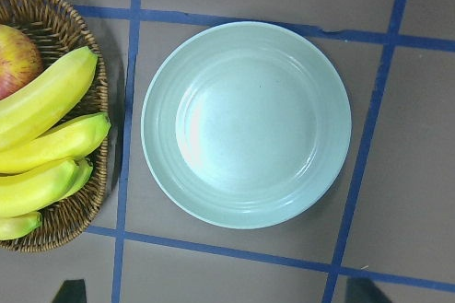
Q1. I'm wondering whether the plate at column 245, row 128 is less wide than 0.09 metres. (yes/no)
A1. no

